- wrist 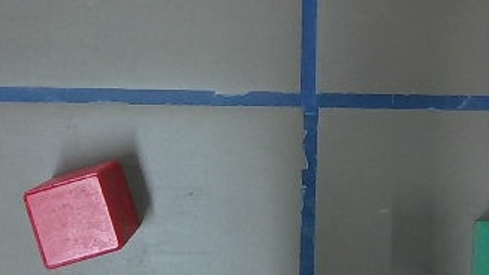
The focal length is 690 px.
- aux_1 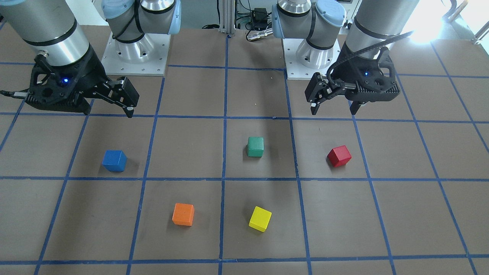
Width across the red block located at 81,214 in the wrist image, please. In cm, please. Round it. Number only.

7

